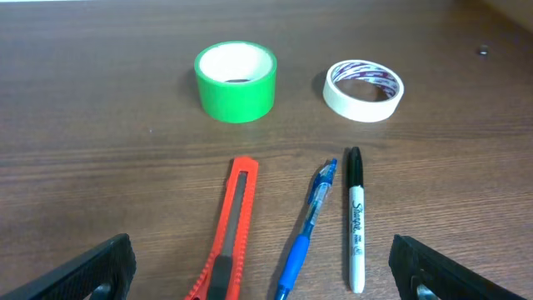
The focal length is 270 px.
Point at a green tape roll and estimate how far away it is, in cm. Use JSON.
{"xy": [236, 66], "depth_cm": 33.9}
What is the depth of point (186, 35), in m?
0.431
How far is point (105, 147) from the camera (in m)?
0.277
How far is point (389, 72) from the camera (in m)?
0.333
